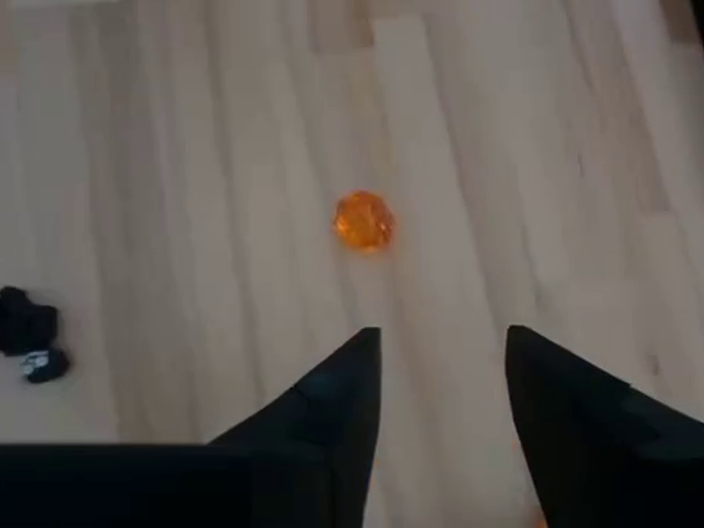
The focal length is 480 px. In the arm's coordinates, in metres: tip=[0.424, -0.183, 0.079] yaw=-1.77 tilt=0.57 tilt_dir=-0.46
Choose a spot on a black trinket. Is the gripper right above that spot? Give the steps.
Black trinket: at (24, 326)
Where the gripper would land: (385, 353)
Gap right in the picture ≈ -0.125 m
Gap up in the picture ≈ 0.008 m
Picture right, in the arm's axes = (cos(yaw), sin(yaw)) = (cos(-1.77), sin(-1.77)) = (-0.198, -0.980)
Picture up, in the arm's axes = (-sin(yaw), cos(yaw)) = (0.980, -0.198)
Move = gap right × picture right + gap up × picture up = -0.125 × (-0.198, -0.980) + 0.008 × (0.980, -0.198) = (0.033, 0.121) m
Target = tip + move = (0.424, -0.183) + (0.033, 0.121) = (0.457, -0.062) m
Distance to move = √(0.033² + 0.121²) = 0.125 m
Lined up (within 0.02 m)? 0.125 ≥ 0.02, so no
